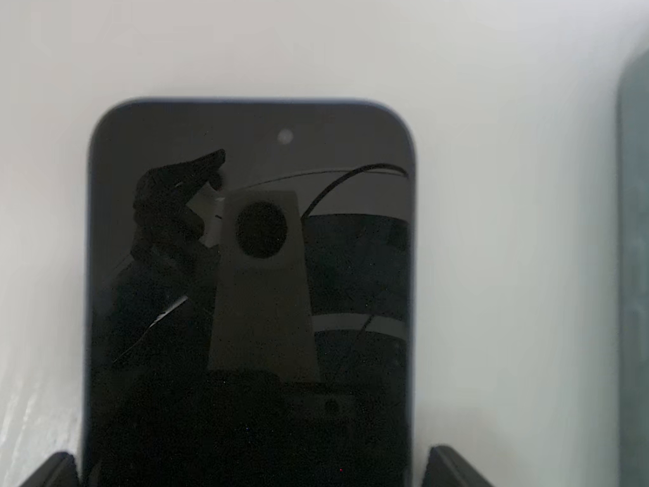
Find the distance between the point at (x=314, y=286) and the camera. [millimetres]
95 mm
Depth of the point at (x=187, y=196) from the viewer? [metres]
0.091 m
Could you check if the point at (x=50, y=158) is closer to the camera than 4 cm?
No
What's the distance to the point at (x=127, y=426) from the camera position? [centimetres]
8.7 cm
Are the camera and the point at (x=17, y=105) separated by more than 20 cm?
No
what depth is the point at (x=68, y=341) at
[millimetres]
94 mm
